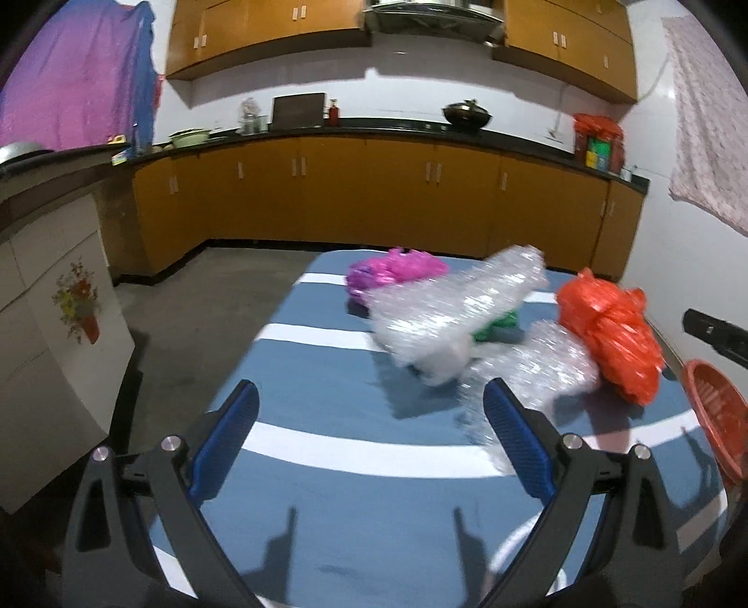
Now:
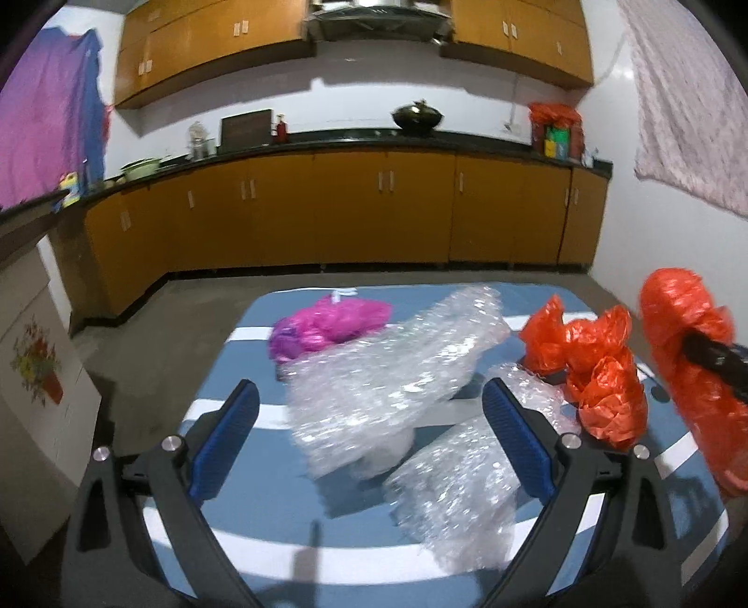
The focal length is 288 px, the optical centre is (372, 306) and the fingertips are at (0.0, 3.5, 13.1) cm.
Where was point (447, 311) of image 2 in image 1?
[499, 263]
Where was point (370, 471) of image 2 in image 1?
[435, 379]
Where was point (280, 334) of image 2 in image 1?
[360, 270]
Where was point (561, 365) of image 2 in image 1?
[588, 326]
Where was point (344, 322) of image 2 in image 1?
[411, 269]
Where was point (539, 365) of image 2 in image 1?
[570, 324]
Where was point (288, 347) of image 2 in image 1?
[366, 281]
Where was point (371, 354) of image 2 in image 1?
[442, 286]
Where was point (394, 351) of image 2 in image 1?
[458, 286]
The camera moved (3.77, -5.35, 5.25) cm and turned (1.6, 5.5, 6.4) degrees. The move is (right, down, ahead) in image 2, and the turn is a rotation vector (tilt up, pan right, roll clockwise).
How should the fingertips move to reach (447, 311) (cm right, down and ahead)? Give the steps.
Same point in image 1: (499, 263)
Lens distortion: too large to triangulate
Estimated depth ≈ 22.3 cm
Right of the camera = (x − centre x) × depth / focal length = (447 − 372) × 22.3 / 288 = 5.8 cm
Down from the camera = (y − centre y) × depth / focal length = (311 − 306) × 22.3 / 288 = 0.4 cm
From the fingertips = (right, down, depth) − fingertips = (5.8, 0.4, 22.3) − (0.0, 3.5, 13.1) = (5.8, -3.1, 9.2) cm
Between the fingers? no
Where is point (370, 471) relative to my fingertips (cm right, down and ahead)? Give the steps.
Same point in image 1: (435, 379)
Lens distortion: too large to triangulate
Estimated depth ≈ 17.6 cm
Right of the camera ≈ -0.2 cm
Down from the camera ≈ 11.5 cm
From the fingertips = (right, down, depth) − fingertips = (-0.2, 11.5, 17.6) − (0.0, 3.5, 13.1) = (-0.2, 8.0, 4.5) cm
Between the fingers? no
